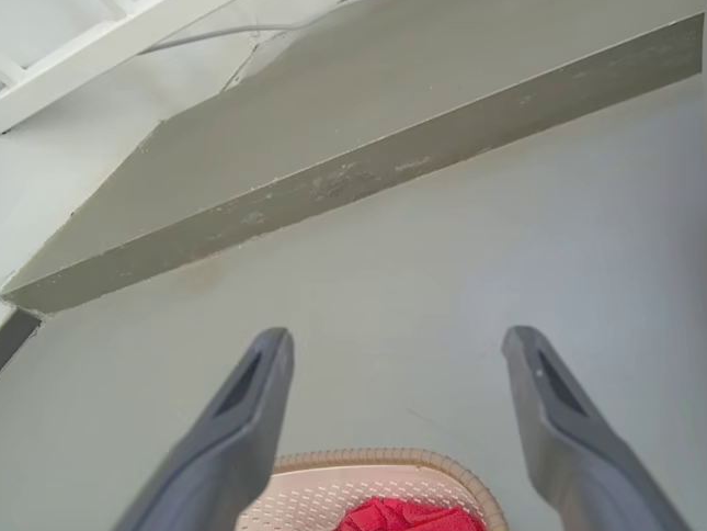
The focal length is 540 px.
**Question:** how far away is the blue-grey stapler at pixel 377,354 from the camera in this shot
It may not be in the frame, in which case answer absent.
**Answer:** absent

